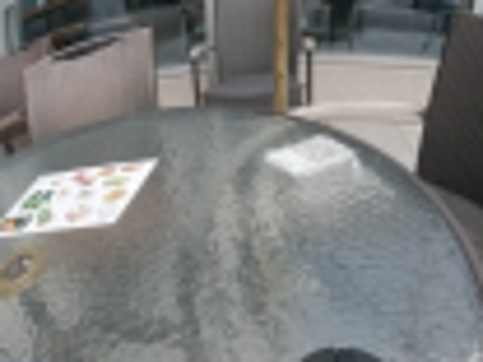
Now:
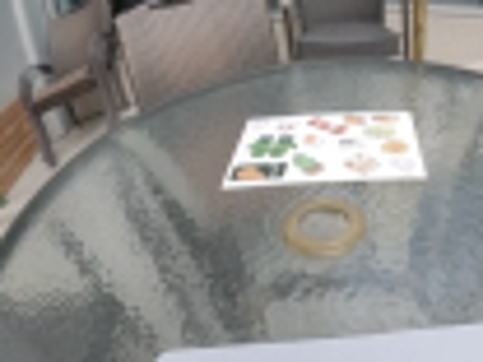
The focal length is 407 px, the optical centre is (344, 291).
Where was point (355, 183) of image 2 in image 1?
[58, 232]
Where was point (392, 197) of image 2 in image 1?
[75, 243]
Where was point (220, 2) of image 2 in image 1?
[115, 54]
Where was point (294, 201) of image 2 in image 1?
[15, 249]
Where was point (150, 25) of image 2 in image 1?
[51, 76]
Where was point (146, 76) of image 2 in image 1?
[42, 126]
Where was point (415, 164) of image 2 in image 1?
[115, 211]
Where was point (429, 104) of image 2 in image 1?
[184, 148]
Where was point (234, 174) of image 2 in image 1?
[2, 225]
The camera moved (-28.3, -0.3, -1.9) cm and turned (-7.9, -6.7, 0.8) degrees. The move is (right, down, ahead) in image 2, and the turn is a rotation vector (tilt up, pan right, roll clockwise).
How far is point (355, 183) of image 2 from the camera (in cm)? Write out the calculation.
In image 1: (58, 232)
Lens distortion: too large to triangulate
Estimated depth: about 40.5 cm
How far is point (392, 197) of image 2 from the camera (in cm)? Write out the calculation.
In image 1: (75, 243)
Lens distortion: too large to triangulate
Estimated depth: about 38.9 cm
